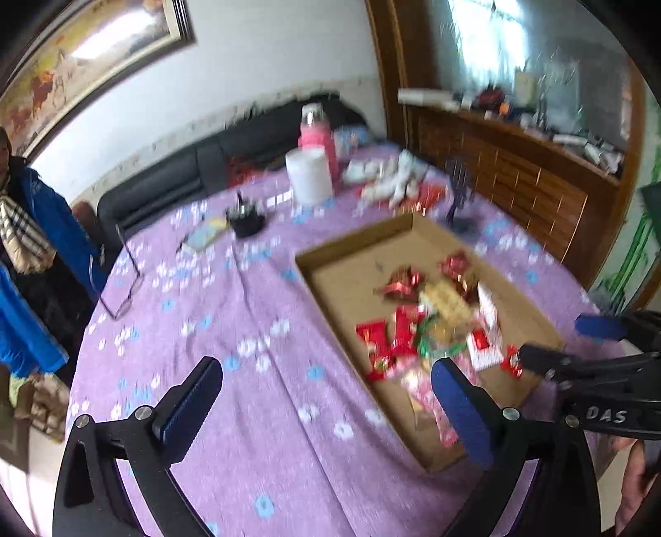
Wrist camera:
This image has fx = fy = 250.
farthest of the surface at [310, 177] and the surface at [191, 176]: the surface at [191, 176]
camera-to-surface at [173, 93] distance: 1.072m
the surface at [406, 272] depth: 0.295m
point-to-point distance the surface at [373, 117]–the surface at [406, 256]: 1.689m
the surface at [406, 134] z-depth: 1.371m
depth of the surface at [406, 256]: 0.360m
